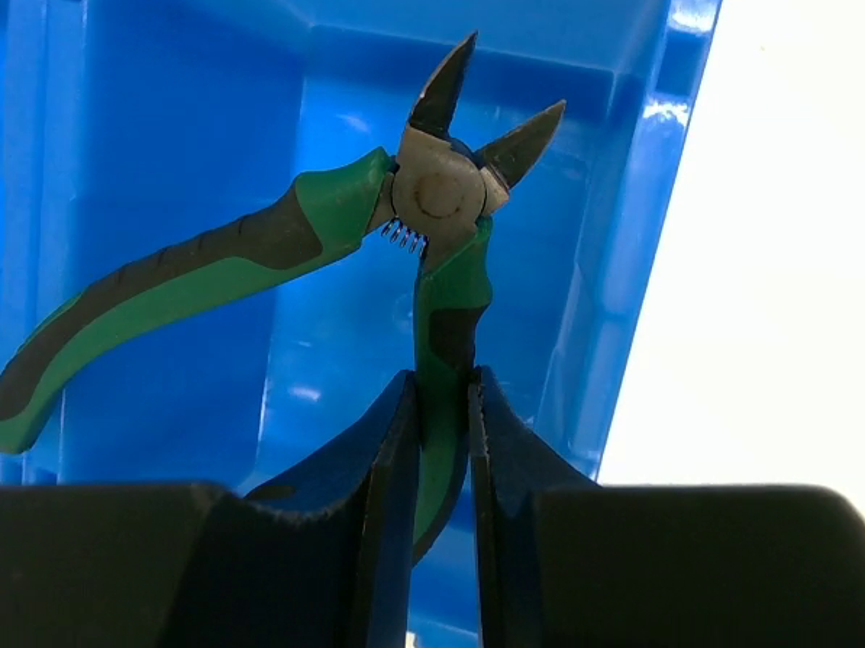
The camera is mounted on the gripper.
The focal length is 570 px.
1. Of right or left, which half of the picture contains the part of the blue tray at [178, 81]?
Left
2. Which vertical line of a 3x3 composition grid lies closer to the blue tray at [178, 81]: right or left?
Left
